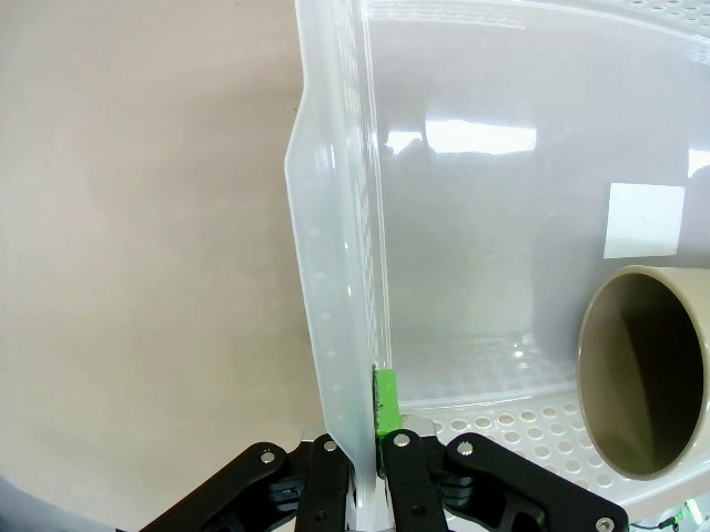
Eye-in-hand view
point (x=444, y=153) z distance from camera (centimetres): 14.6
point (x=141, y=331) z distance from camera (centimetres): 18.6
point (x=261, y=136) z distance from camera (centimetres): 15.1
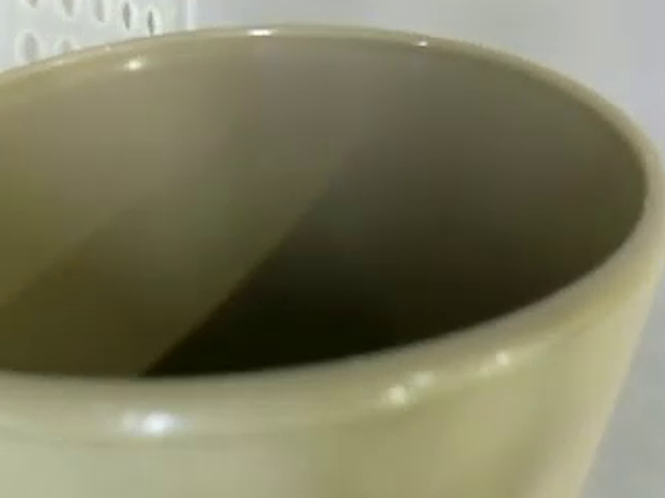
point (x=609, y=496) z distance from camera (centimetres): 18.0
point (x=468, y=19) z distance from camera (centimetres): 17.5
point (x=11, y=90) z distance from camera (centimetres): 9.5
